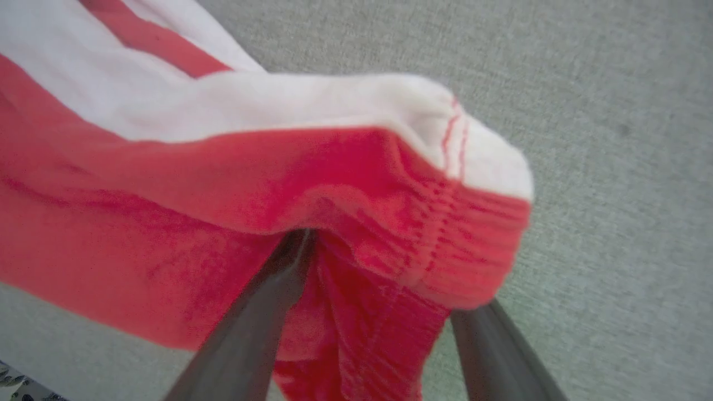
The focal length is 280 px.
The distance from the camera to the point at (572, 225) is 0.091 m.
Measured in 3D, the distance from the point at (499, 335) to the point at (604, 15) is 0.109 m.
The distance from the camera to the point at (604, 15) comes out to 0.088 m.
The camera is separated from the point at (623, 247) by 0.090 m.
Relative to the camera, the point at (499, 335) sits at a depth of 0.065 m.
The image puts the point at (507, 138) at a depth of 0.092 m.
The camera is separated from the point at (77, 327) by 0.122 m.
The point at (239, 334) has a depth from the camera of 0.062 m.
